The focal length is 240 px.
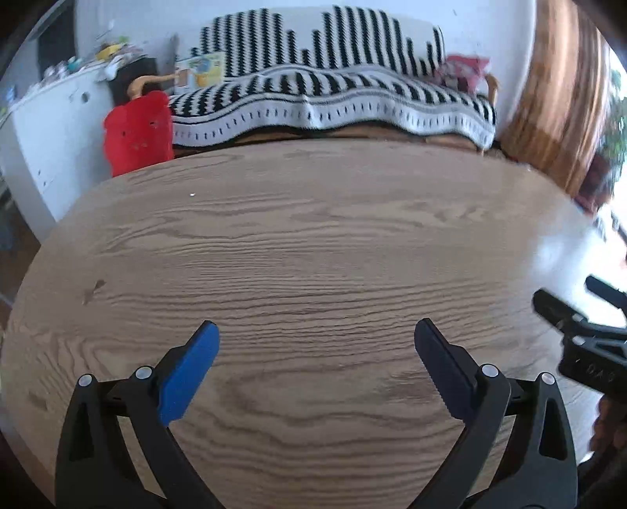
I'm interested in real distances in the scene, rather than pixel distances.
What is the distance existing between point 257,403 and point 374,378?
7.8 centimetres

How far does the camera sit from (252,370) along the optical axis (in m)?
0.146

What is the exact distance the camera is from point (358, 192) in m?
0.275

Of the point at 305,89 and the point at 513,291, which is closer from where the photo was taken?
the point at 513,291

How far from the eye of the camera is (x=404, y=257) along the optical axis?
20.8 centimetres

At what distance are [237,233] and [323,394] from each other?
0.168 m

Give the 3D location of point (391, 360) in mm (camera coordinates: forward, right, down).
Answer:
(148, 53, 73)

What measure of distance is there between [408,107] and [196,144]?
2.678 ft

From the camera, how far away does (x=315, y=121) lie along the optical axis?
0.765 meters

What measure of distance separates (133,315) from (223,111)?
0.805 metres

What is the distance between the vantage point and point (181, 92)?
0.937m

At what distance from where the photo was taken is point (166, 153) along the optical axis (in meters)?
0.687

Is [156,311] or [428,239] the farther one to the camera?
[428,239]

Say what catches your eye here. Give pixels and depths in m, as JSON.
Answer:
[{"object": "wood-grain oval table", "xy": [313, 243], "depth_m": 0.221}, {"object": "red plastic chair", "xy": [137, 130], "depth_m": 0.635}]

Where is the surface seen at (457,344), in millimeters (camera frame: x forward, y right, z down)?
(151, 109, 69)

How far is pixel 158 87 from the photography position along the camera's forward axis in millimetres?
839

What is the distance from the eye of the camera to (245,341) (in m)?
0.159

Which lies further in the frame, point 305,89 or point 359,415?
point 305,89
